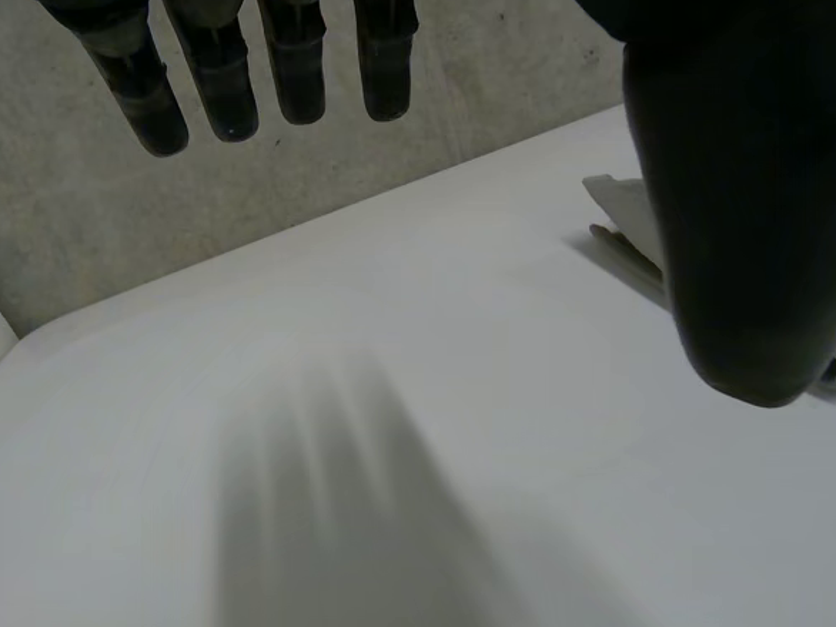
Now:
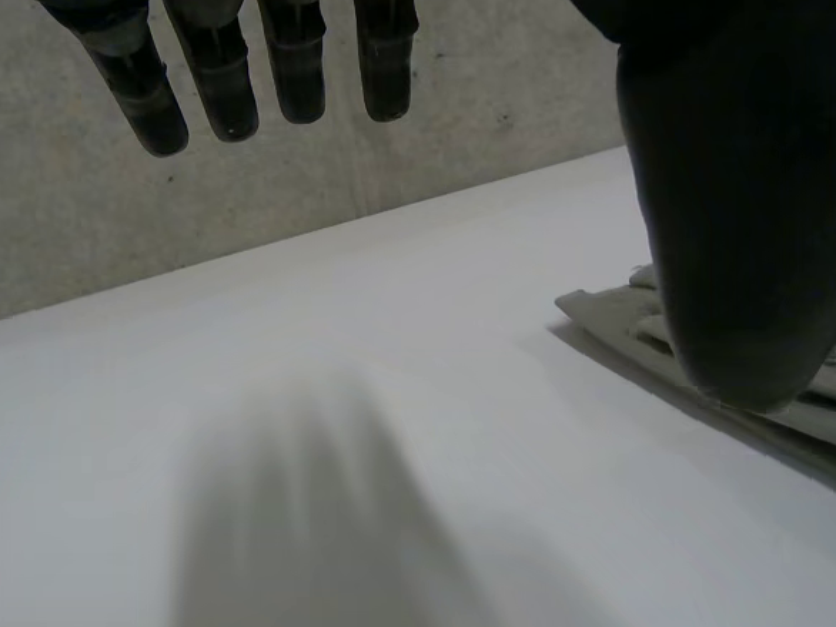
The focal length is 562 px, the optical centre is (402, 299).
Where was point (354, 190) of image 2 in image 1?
[446, 138]
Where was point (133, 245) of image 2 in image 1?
[247, 209]
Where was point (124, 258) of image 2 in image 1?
[240, 221]
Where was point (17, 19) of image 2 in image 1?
out of view
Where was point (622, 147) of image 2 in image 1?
hidden
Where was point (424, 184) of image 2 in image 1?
[511, 127]
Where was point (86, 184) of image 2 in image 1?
[202, 153]
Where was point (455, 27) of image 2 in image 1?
out of view
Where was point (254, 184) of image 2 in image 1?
[353, 140]
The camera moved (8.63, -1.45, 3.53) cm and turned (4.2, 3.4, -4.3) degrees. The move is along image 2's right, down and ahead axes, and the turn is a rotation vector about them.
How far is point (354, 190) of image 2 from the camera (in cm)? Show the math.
Match in image 1: (446, 138)
Lens distortion: small
Without the rotation = (446, 138) rotated by (-4.2, -3.4, 4.3) degrees = (422, 185)
Parallax in x = 422 - 354 = 68 px
Pixels from centre = 422 - 402 = 20 px
Depth = (focal length * move right - pixels from centre * move ahead) / parallax = (562 * 8.63 - 20 * 3.53) / 68 = (4850.06 - 70.6) / 68 = 4779.46 / 68 = 70.3 cm
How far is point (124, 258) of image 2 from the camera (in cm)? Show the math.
Match in image 1: (240, 221)
Lens distortion: small
Without the rotation = (240, 221) rotated by (-4.2, -3.4, 4.3) degrees = (210, 248)
Parallax in x = 210 - 124 = 86 px
Pixels from centre = 210 - 402 = -192 px
Depth = (focal length * move right - pixels from centre * move ahead) / parallax = (562 * 8.63 - (-192) * 3.53) / 86 = (4850.06 - (-677.76)) / 86 = 5527.82 / 86 = 64.3 cm
